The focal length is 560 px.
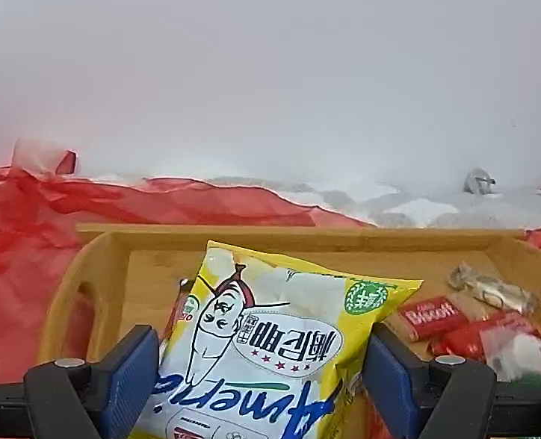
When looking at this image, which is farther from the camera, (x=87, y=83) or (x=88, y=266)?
(x=87, y=83)

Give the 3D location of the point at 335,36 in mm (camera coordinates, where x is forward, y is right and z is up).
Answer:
(556, 68, 190)

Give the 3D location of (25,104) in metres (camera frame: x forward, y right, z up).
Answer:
(0.551, -0.264, 0.122)

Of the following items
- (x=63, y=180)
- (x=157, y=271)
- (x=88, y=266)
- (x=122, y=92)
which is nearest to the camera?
(x=88, y=266)

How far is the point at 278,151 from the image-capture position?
613 millimetres

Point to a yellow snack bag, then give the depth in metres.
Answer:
(267,364), 0.136 metres

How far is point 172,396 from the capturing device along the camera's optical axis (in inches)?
5.32

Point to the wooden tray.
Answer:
[101, 268]

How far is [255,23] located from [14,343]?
1.258 ft

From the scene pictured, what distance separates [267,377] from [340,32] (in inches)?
19.14

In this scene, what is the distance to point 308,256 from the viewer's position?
428mm

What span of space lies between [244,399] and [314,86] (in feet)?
1.603

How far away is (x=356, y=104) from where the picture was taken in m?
0.595

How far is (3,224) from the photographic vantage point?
453 mm

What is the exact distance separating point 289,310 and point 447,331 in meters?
0.233

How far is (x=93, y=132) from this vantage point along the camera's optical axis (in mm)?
577

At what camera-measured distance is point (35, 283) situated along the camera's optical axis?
37.6cm

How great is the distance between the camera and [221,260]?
0.511ft

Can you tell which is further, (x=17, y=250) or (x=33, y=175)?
(x=33, y=175)
